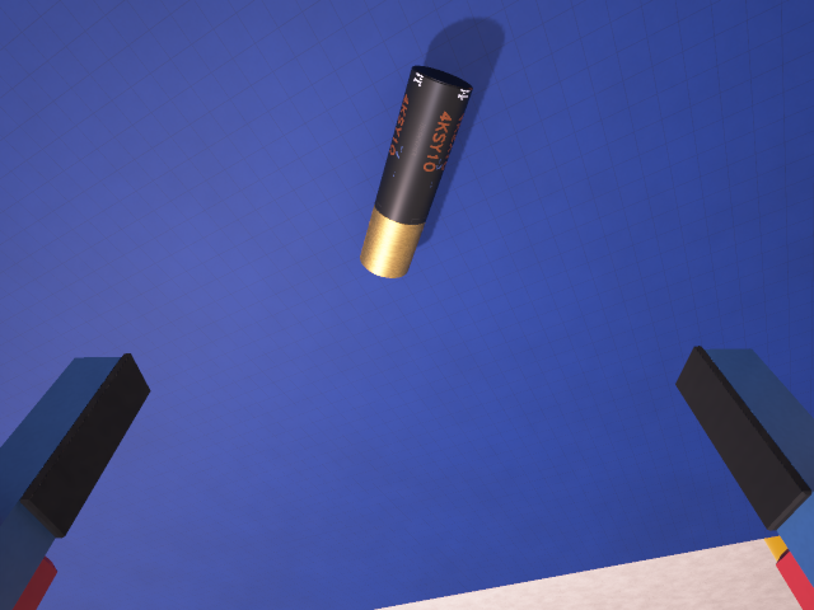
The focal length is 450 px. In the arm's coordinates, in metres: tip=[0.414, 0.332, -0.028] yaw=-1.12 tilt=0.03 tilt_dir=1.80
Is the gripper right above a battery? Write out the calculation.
Battery: pixel (413, 168)
Where the gripper would land: (414, 209)
Offset right in the picture ≈ 0.000 m
Offset up in the picture ≈ 0.013 m
Picture right, in the arm's axes = (cos(yaw), sin(yaw)) = (cos(-1.12), sin(-1.12)) = (0.436, -0.900)
Picture up, in the arm's axes = (-sin(yaw), cos(yaw)) = (0.900, 0.436)
Move = offset right × picture right + offset up × picture up = 0.000 × (0.436, -0.900) + 0.013 × (0.900, 0.436) = (0.012, 0.006) m
Target = tip + move = (0.414, 0.332) + (0.012, 0.006) = (0.426, 0.338) m
Distance to move = √(0.012² + 0.006²) = 0.013 m
Lined up (within 0.02 m)? 0.013 < 0.02, so yes
